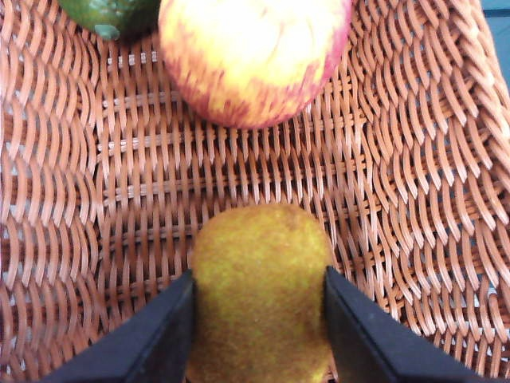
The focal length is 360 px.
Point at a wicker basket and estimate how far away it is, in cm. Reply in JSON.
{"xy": [414, 200], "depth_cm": 15.8}
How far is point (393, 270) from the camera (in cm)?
16.8
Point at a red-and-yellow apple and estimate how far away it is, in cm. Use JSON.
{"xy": [255, 57], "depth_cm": 11.7}
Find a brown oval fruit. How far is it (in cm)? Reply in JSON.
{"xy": [260, 296], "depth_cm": 10.8}
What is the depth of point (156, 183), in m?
0.165
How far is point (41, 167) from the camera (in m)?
0.136
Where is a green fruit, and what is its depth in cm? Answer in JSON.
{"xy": [111, 12], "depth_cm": 14.7}
